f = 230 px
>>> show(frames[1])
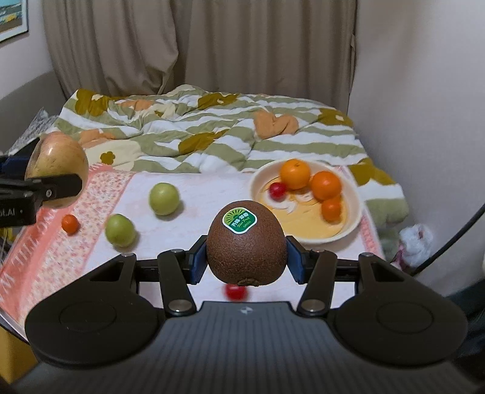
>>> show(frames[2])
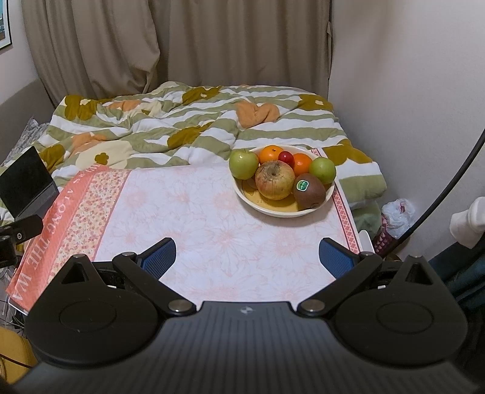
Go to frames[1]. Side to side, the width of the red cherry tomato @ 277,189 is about 0.033 m.
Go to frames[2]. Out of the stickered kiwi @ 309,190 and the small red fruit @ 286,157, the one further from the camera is the small red fruit.
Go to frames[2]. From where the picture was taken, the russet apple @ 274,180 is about 0.383 m away.
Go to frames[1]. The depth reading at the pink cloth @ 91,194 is 0.406 m.
